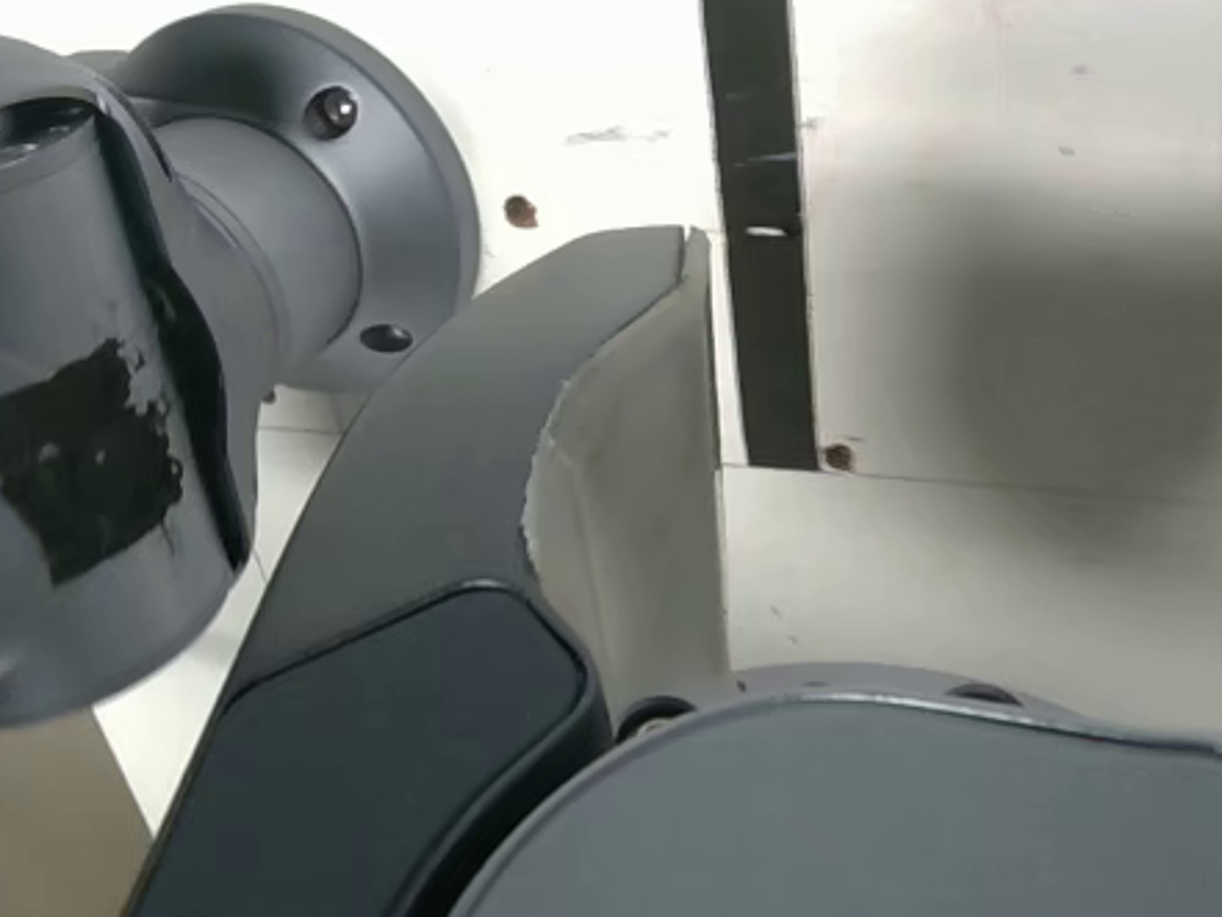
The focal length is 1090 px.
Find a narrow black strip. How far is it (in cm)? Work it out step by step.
Position in the image: (757, 145)
Edge pixels: (715, 172), (800, 165)
Size in the image = √((800 - 715)² + (172 - 165)²) = 85 px
True size ≈ 2.0 cm
Distance from the camera = focal length × true size / size in the image = 1090 × 2.0 / 85 = 25.6 cm
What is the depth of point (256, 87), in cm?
25.2
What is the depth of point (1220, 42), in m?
0.214
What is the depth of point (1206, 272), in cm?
23.7
